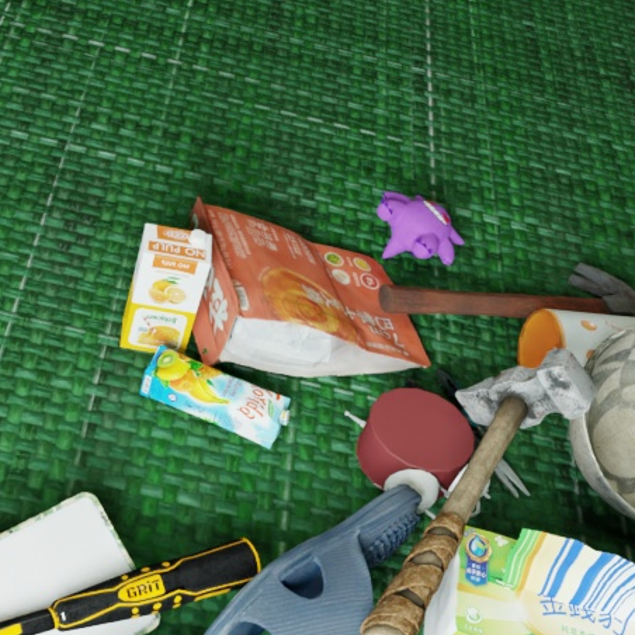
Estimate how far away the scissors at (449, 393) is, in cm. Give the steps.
Edges: (414, 378), (528, 497)
Physical size across the view ≈ 14.8 cm
Size in pixels = √((528 - 414)² + (497 - 378)²) = 165 px
Focal length ≈ 1290 px
Distance from the camera = focal length × physical size / size in pixels = 1290 × 14.8 / 165 = 115.7 cm
